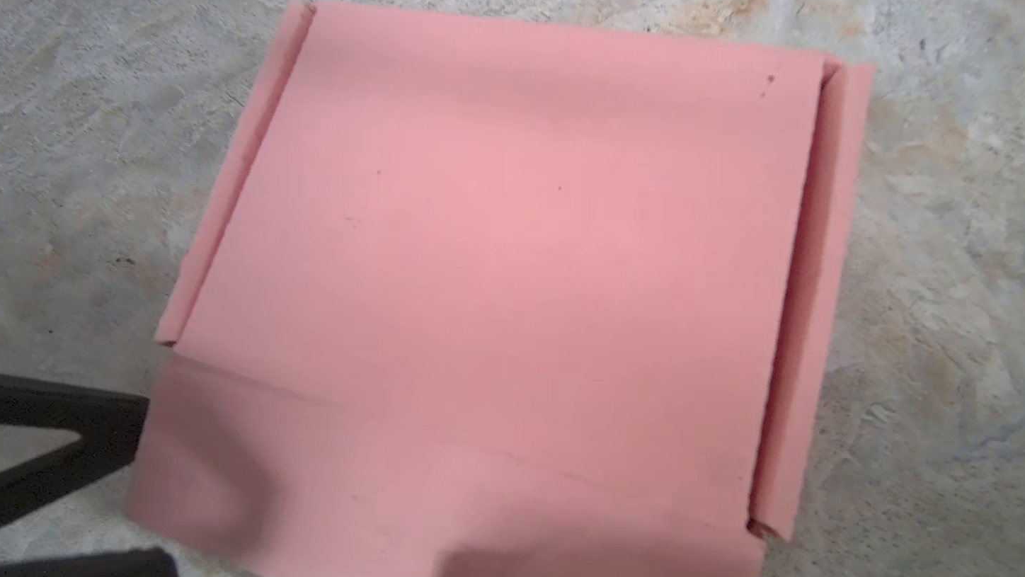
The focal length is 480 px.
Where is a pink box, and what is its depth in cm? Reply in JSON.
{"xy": [502, 309], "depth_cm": 10.9}
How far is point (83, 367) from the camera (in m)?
0.18
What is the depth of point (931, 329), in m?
0.13
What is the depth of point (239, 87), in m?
0.20
